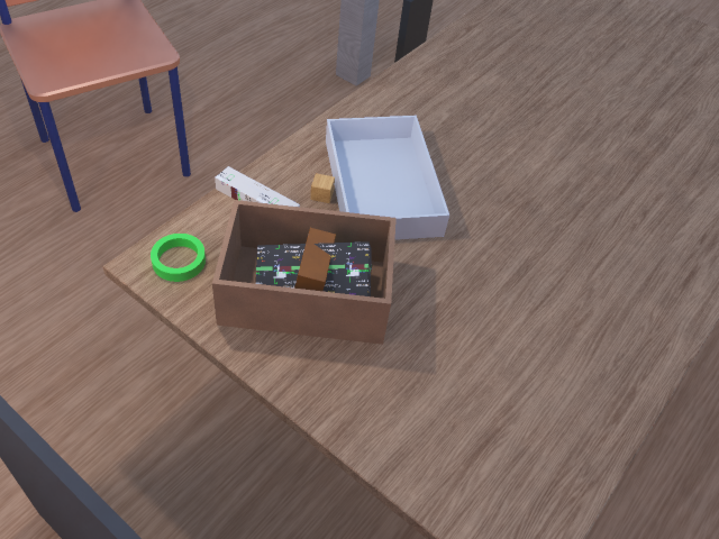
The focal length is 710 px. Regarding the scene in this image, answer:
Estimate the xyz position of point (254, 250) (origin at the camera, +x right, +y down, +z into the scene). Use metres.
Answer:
(-0.205, -0.036, 1.387)

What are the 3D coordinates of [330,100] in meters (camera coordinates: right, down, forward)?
(-0.110, -0.650, 2.745)

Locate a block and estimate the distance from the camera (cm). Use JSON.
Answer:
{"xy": [315, 262], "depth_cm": 123.3}

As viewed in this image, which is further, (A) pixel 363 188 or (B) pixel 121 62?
(B) pixel 121 62

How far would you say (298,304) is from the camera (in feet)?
3.96

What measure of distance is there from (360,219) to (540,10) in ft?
3.65

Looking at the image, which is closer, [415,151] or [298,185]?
[298,185]

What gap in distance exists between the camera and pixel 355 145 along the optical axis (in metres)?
1.61

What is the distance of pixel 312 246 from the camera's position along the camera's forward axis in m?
1.26

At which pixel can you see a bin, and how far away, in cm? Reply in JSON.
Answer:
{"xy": [387, 173], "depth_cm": 156.2}

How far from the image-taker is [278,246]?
1270 millimetres

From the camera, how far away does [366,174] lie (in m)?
1.55

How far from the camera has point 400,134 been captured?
1.63 meters

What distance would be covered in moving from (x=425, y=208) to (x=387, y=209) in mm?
81

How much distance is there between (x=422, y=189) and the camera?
1.54 m

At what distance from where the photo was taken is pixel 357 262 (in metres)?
1.24

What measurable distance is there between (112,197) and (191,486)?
105.5cm

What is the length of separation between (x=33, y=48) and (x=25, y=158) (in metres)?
0.49

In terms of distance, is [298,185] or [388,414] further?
[298,185]
